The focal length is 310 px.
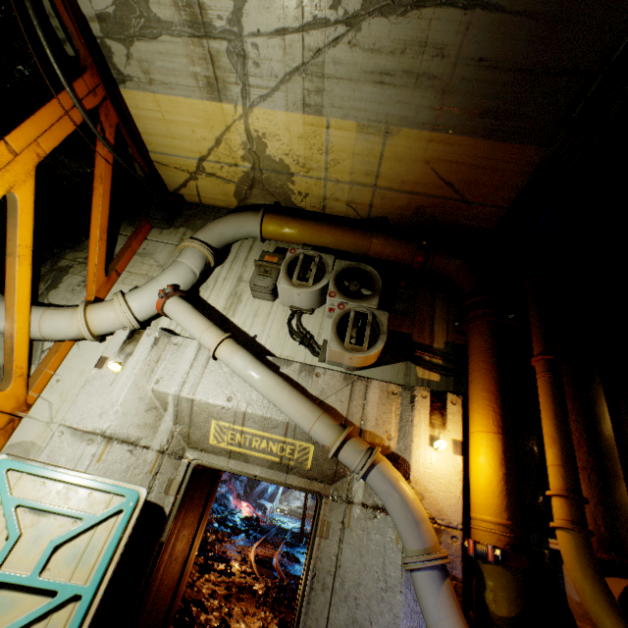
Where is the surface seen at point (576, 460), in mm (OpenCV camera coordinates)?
(2648, 1480, 3168)

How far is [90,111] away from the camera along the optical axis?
4555 mm

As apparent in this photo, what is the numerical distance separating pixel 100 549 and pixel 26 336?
2.92 m

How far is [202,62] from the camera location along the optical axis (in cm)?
436

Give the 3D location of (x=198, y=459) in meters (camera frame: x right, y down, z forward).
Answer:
(-1.65, 2.08, 4.49)

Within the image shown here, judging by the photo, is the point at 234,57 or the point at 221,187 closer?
the point at 234,57

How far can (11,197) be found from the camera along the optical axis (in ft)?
12.7

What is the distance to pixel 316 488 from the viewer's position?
4328 millimetres

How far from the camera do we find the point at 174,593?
494cm

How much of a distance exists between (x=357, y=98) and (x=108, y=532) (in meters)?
6.10

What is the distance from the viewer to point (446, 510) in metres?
3.64

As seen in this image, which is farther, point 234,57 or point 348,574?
point 234,57

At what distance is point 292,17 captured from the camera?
3.72m

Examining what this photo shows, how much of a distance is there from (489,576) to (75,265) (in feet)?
25.3

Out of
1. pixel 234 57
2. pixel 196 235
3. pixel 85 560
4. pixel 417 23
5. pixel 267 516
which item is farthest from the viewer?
pixel 267 516

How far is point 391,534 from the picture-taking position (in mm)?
3615

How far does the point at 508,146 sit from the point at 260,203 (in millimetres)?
4268

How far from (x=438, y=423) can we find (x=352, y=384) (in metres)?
1.23

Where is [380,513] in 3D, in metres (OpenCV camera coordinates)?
(0.80, 2.41, 3.80)

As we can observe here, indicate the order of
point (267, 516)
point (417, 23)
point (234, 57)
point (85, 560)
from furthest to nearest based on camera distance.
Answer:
point (267, 516) → point (234, 57) → point (417, 23) → point (85, 560)

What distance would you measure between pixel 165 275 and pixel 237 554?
10.2 metres

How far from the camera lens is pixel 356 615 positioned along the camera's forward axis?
340cm
